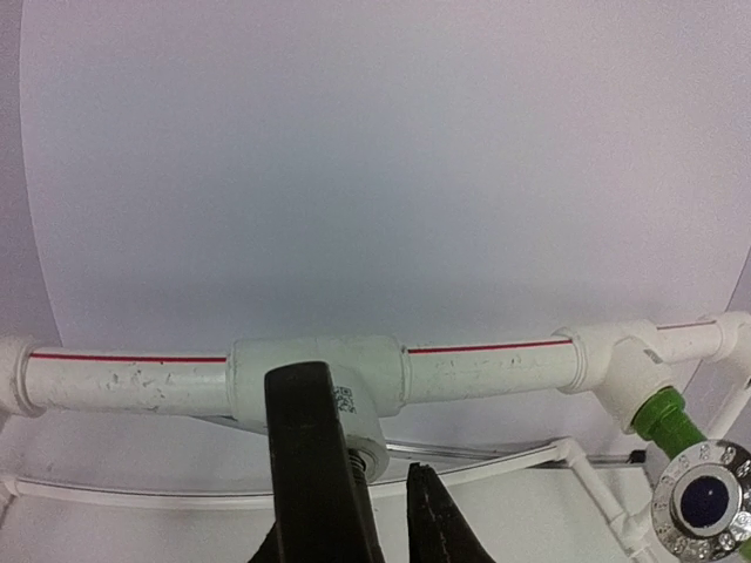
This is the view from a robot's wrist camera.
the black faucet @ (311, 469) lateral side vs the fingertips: left
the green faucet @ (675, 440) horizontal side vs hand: right
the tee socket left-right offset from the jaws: left by 0.1 in
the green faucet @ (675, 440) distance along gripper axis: 1.1 in
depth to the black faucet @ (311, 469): 2.3 in
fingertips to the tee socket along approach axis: 1.5 in
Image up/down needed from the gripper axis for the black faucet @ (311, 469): up
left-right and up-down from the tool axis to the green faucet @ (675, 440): right by 5.3 in; down by 1.4 in
